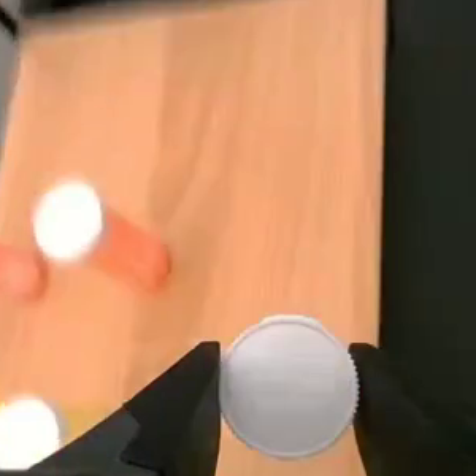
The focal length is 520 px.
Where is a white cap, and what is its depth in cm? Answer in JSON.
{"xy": [287, 375], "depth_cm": 9.6}
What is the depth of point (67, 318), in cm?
24.0
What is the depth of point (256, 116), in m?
0.24
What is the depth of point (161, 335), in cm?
22.5
